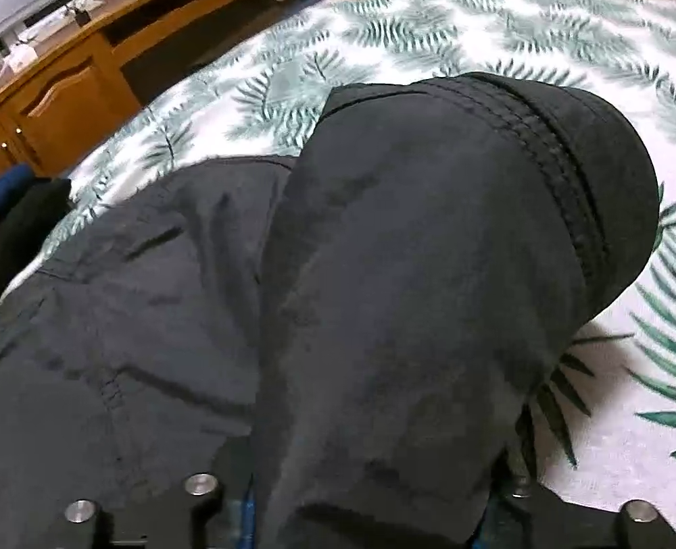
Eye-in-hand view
How far does the spot at [629, 63] lie from the point of view of this shot?
Answer:
0.280 m
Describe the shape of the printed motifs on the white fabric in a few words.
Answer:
Feathery, palm-like leaves
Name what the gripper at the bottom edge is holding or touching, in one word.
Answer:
Clothing
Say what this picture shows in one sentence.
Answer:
Dark grey clothing lies in front of a gripper on a white cloth with a green leaf print, with wooden furniture in the background.
